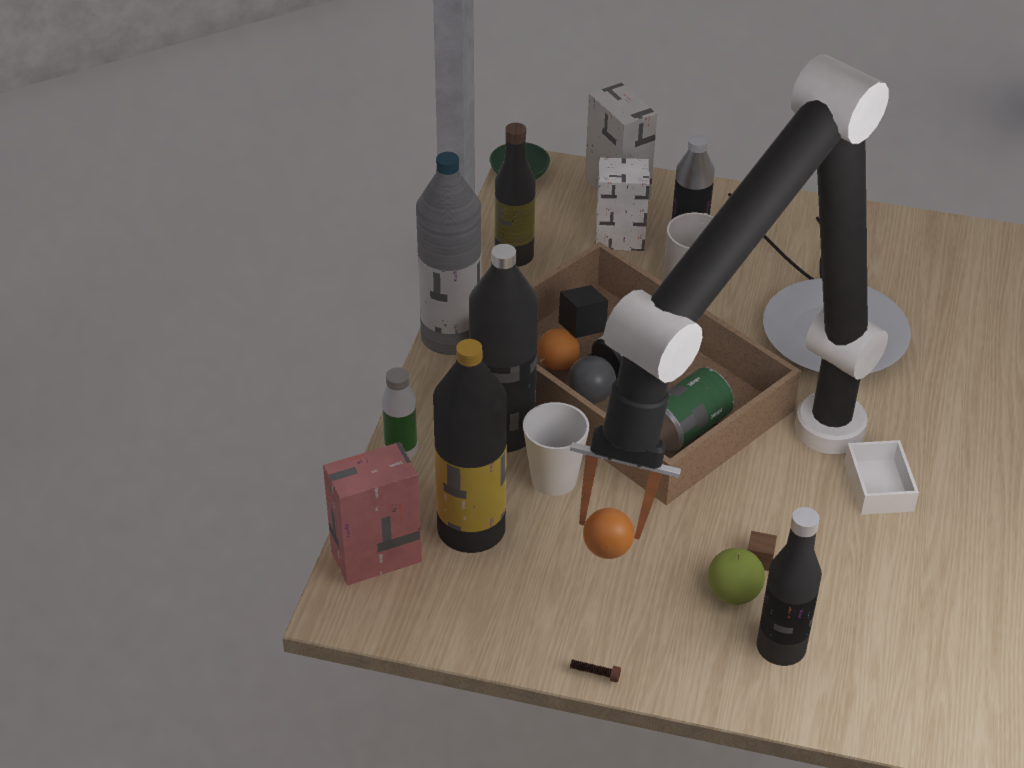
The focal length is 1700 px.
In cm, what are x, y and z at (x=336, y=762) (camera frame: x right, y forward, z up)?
(-30.2, 292.7, -65.2)

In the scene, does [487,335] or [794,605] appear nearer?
[794,605]

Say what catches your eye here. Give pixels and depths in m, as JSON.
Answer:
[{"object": "cube", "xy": [583, 311], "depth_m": 2.342}]

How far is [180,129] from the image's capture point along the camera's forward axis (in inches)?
168.92

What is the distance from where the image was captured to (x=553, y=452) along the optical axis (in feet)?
7.058

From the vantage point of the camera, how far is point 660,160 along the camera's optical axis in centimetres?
421.2

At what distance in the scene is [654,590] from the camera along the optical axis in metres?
2.109

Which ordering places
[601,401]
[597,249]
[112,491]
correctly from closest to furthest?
[601,401] → [597,249] → [112,491]

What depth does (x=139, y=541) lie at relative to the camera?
3290mm

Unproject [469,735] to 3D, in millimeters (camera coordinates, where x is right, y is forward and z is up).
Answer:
(-74, 2970, -615)

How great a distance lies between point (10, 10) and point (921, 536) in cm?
297.9

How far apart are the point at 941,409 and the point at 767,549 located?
39.8cm

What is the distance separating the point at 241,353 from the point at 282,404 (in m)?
0.189

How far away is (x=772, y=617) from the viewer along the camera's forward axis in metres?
1.979

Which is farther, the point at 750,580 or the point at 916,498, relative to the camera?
the point at 916,498

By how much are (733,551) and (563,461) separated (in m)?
0.249

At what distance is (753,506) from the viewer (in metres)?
2.213

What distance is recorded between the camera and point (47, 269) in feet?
12.745
